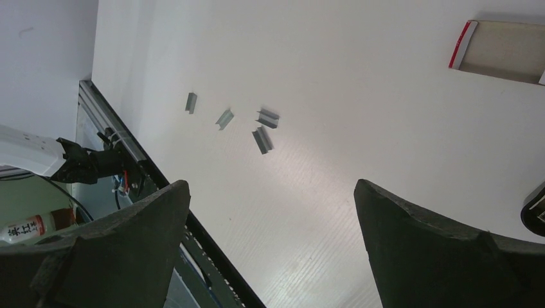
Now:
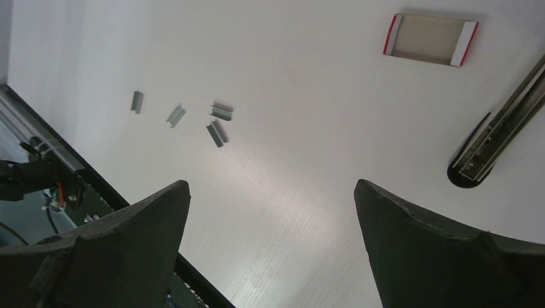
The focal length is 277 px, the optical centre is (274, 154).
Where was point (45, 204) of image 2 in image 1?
[114, 187]
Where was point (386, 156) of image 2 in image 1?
[443, 184]
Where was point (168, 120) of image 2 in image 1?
[217, 122]
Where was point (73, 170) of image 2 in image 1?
[136, 160]
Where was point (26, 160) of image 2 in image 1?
[102, 148]
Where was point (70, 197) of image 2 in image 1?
[133, 185]
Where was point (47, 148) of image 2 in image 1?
[118, 139]
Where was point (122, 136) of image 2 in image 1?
[177, 133]
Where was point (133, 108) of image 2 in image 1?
[187, 108]
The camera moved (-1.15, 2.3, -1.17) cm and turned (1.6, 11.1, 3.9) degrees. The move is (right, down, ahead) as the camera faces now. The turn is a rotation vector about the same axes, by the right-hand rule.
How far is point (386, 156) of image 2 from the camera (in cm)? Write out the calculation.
Same point in image 1: (443, 184)
Lens distortion: small
Corrected for the turn = (443, 184) rotated by (-1.6, -11.1, -3.9) degrees = (378, 180)
Disparity in y = 180 − 156 = 24 px
Pixels from centre = 180 − 154 = 26 px
Depth = (focal length × move down − pixels from centre × move ahead) / disparity = (277 × 2.3 − 26 × (-1.17)) / 24 = (637.1 − (-30.42)) / 24 = 667.52 / 24 = 27.8 cm
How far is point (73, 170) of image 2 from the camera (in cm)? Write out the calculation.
Same point in image 1: (136, 160)
Lens distortion: small
Corrected for the turn = (136, 160) rotated by (-1.6, -11.1, -3.9) degrees = (62, 182)
Disparity in y = 182 − 170 = 12 px
Pixels from centre = 182 − 154 = 28 px
Depth = (focal length × move down − pixels from centre × move ahead) / disparity = (277 × 2.3 − 28 × (-1.17)) / 12 = (637.1 − (-32.76)) / 12 = 669.86 / 12 = 55.8 cm
